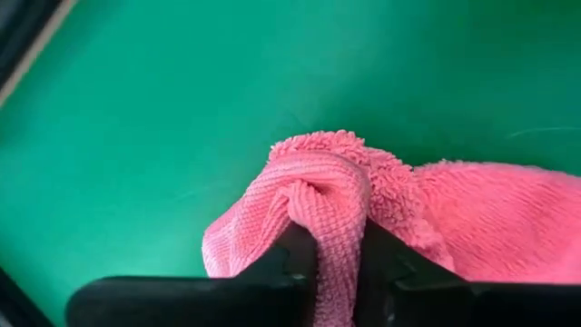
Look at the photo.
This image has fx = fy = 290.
Which is farther away in this picture, the surface at <76, 101> or the pink towel at <331, 213>? Answer in a sentence.
In this photo, of the surface at <76, 101> and the pink towel at <331, 213>, the more distant one is the surface at <76, 101>.
Is the surface at <80, 64> less than 0.3 metres from the camera? Return a boolean.
true
For the log: distance between the surface at <338, 115> and the pink towel at <331, 213>? Answer in a sentence.
Measured point to point, the surface at <338, 115> and the pink towel at <331, 213> are 0.073 metres apart.
Estimate depth: the surface at <566, 187>. Answer in a sentence.
The surface at <566, 187> lies at roughly 0.117 metres from the camera.
depth from camera for the surface at <534, 168>
Answer in a sentence.
From the look of it, the surface at <534, 168> is 0.130 metres from the camera.
Depth to the surface at <512, 89>, please. Answer in a sentence.
The distance from the camera to the surface at <512, 89> comes out to 0.127 metres.
Please give distance of the surface at <534, 168> from the surface at <521, 123>. Answer in a sentence.
The surface at <534, 168> and the surface at <521, 123> are 0.021 metres apart.
